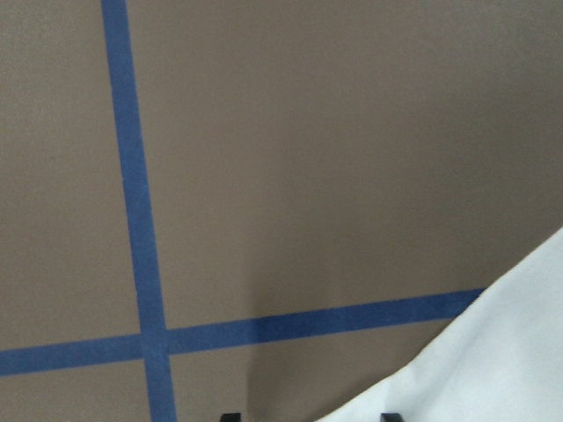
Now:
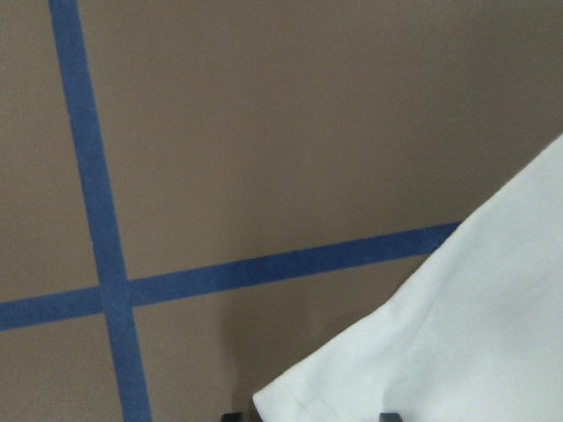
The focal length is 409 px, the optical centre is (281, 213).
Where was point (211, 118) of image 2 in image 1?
[249, 182]
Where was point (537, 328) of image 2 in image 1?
[558, 397]
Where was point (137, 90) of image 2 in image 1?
[184, 155]
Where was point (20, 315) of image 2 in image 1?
[69, 356]
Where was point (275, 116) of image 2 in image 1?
[308, 182]
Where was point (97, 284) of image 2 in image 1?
[138, 331]
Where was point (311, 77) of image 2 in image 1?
[343, 147]
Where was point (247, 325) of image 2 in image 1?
[274, 378]
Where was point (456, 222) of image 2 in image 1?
[481, 289]
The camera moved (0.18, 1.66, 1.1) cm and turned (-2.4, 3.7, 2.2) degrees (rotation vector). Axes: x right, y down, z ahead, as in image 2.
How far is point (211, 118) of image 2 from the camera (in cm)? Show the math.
Match in image 1: (249, 182)
Lens distortion: small
Without the rotation = (249, 182) rotated by (2.4, -3.7, -2.2) degrees = (221, 166)
Parallax in y = 166 − 118 = 48 px
Pixels from centre = 166 − 213 = -47 px
Depth = (focal length × move down − pixels from centre × move ahead) ÷ parallax = (409 × 1.66 − (-47) × 1.1) ÷ 48 = (678.94 − (-51.7)) ÷ 48 = 730.64 ÷ 48 = 15.2 cm
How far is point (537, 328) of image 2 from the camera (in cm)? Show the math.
Match in image 1: (558, 397)
Lens distortion: small
Without the rotation = (558, 397) rotated by (2.4, -3.7, -2.2) degrees = (523, 360)
Parallax in y = 360 − 328 = 32 px
Pixels from centre = 360 − 213 = 147 px
Depth = (focal length × move down − pixels from centre × move ahead) ÷ parallax = (409 × 1.66 − 147 × 1.1) ÷ 32 = (678.94 − 161.7) ÷ 32 = 517.24 ÷ 32 = 16.2 cm
